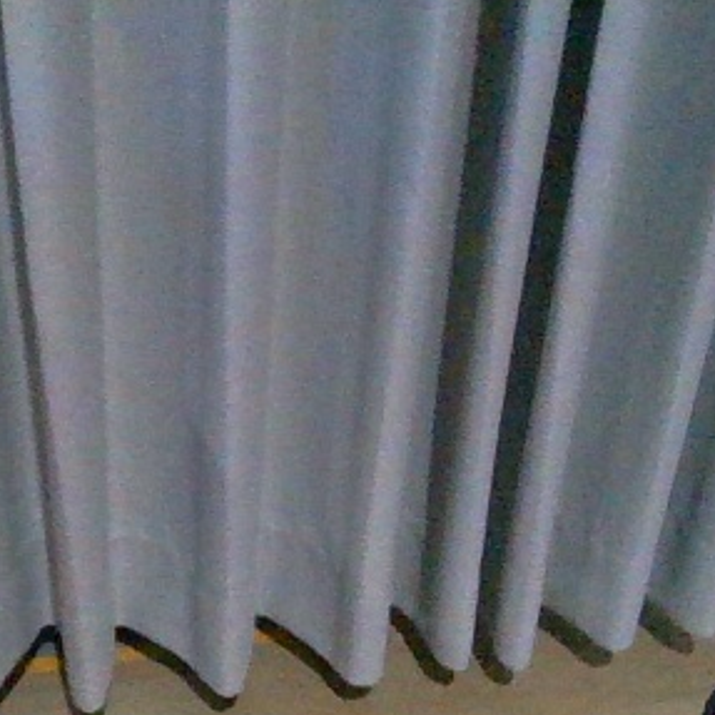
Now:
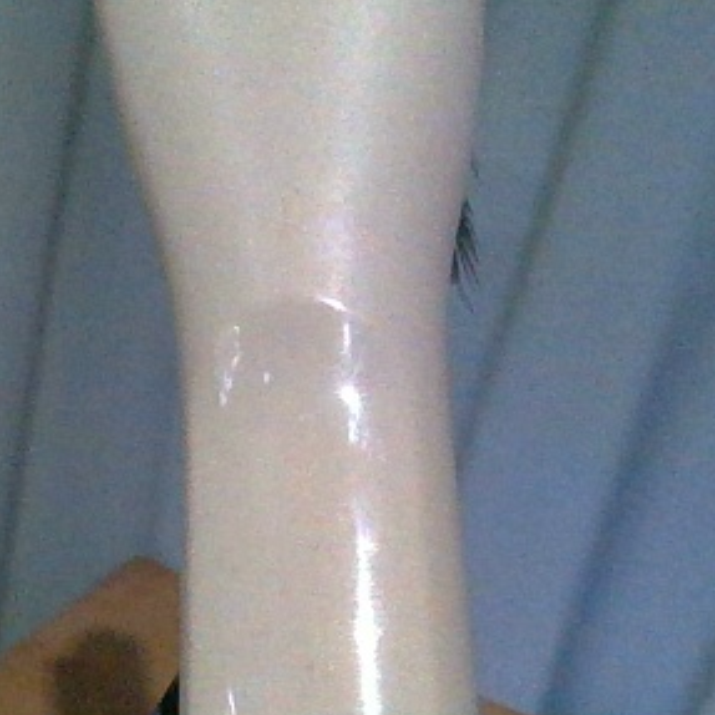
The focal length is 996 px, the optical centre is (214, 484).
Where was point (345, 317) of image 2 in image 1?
out of view
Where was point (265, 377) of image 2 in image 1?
out of view
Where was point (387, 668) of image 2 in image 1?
moved
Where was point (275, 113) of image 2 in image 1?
out of view
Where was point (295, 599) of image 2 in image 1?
out of view
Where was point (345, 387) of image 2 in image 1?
out of view
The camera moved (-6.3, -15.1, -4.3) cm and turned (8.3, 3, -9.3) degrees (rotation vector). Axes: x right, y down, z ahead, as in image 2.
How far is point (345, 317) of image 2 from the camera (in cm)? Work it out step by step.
Match in image 1: out of view, so can't triangulate
Depth: about 8.0 cm
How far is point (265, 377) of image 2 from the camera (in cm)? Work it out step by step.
Match in image 1: out of view, so can't triangulate
Depth: about 8.0 cm
